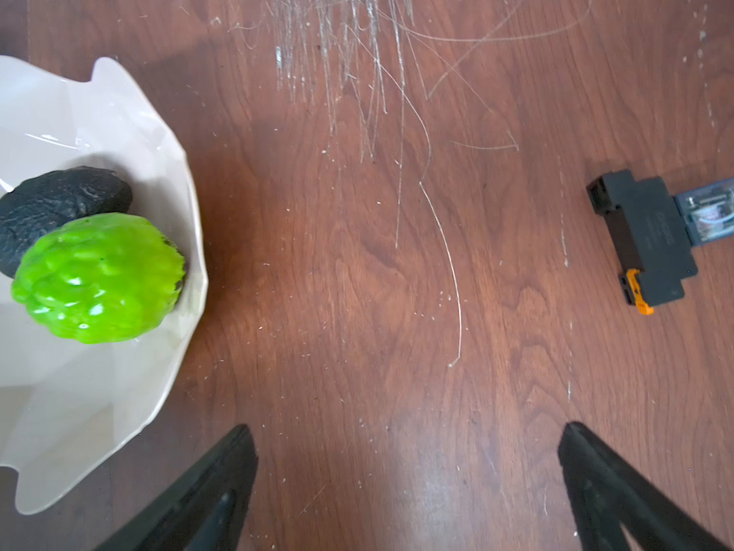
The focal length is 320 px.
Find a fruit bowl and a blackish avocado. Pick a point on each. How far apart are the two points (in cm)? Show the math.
Fruit bowl: at (63, 397), depth ≈ 21.7 cm
Blackish avocado: at (66, 195), depth ≈ 20.6 cm
Offset across the image ≈ 12.8 cm
Depth offset = 21.7 - 20.6 = 1.1 cm
Straight-line distance = √(offset across the image² + depth offset²) = √(12.8² + 1.1²) = 12.8 cm
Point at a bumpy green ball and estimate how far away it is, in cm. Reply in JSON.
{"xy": [98, 279], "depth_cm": 17.7}
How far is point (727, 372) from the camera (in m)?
0.178
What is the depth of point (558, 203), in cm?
20.2
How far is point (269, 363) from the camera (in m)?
0.228
